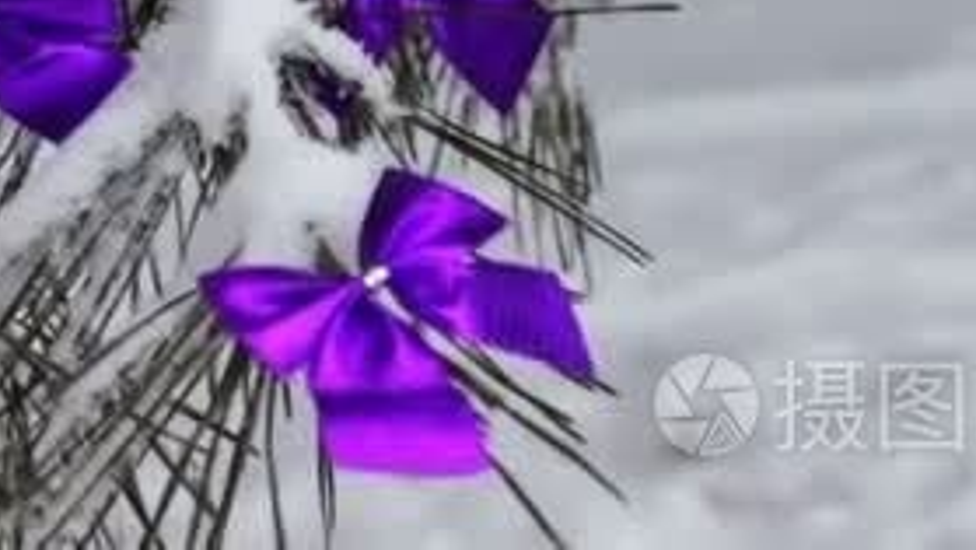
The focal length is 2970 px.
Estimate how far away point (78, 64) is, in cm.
72.8
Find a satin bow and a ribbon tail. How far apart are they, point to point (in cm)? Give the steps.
Satin bow: at (390, 352), depth ≈ 67.2 cm
Ribbon tail: at (393, 401), depth ≈ 66.7 cm
Gap in the image plane ≈ 1.0 cm
Depth gap = 67.2 - 66.7 = 0.5 cm
Straight-line distance = √(gap in the image plane² + depth gap²) = √(1.0² + 0.5²) = 1.1 cm
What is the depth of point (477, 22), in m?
0.78
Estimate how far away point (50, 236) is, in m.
0.73
